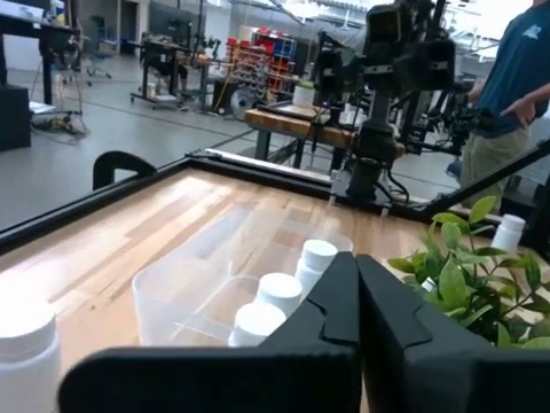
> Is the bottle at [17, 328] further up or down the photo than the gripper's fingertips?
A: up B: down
B
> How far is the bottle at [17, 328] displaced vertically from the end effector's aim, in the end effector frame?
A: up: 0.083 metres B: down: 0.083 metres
B
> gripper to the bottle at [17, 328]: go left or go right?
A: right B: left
B
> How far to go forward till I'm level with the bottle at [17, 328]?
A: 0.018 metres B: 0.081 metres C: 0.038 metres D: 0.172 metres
B
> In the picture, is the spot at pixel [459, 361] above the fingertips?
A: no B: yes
A
